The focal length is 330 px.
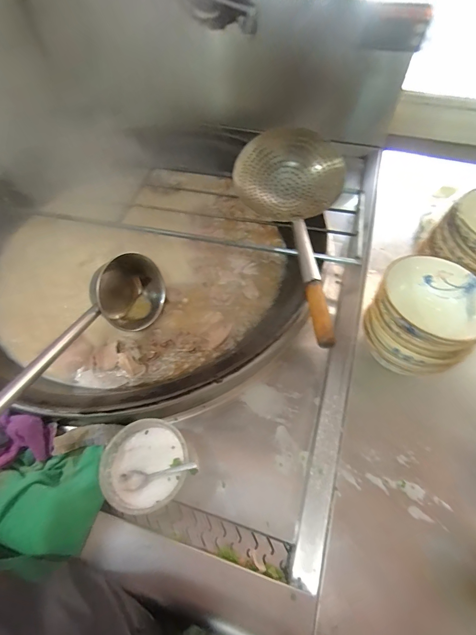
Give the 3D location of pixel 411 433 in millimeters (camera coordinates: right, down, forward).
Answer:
(348, 232, 663)

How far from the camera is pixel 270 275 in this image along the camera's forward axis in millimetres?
840

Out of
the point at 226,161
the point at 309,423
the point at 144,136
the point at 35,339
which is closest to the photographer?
the point at 309,423

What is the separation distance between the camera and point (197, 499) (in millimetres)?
542

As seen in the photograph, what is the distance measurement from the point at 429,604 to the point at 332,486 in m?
0.23

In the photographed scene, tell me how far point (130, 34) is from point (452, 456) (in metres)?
0.91

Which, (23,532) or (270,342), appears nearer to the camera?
(23,532)

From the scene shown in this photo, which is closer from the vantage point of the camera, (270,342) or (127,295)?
(270,342)

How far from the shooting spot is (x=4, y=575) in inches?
10.76

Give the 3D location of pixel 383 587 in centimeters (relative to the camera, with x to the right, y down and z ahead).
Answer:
(21.8, 40.4, 49.5)

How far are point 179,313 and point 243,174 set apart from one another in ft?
1.15

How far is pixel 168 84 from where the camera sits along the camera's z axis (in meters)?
0.68

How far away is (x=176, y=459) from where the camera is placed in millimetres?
539

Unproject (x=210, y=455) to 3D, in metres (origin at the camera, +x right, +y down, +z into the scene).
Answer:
(-0.048, 0.246, 0.587)

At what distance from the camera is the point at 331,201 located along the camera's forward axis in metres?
0.72

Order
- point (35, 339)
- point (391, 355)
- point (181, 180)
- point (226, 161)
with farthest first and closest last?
point (226, 161) → point (181, 180) → point (35, 339) → point (391, 355)

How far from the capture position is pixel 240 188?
0.75m

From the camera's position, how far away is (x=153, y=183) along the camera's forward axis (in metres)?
0.80

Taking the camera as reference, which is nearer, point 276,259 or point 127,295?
point 127,295

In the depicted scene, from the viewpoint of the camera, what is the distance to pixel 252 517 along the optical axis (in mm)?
532

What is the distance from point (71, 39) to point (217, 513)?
715 mm

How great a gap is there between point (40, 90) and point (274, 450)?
707 mm

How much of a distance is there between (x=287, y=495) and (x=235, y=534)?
0.10 m
